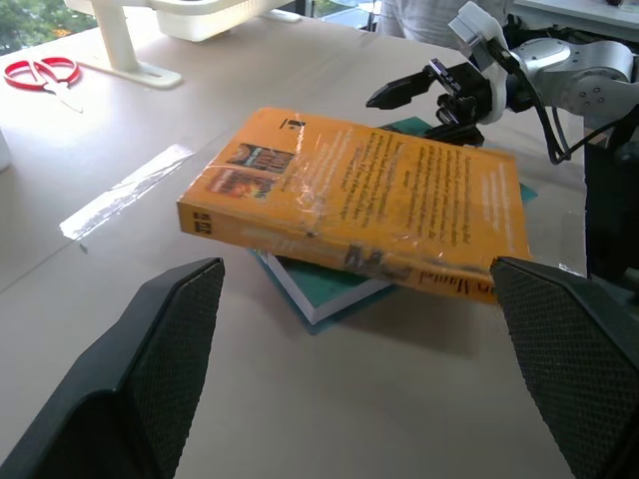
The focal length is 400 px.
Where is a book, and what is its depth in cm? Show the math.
Pixel: (393, 207)
Edges: (205, 170), (524, 234)
Size in the image = √((524 - 205)² + (234 - 170)²) = 325 px
Real size ≈ 22.5 cm
Distance = focal length × real size / size in the image = 400 × 22.5 / 325 = 27.7 cm
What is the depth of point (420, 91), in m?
0.41
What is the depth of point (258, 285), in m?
0.28
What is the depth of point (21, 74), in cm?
51.1
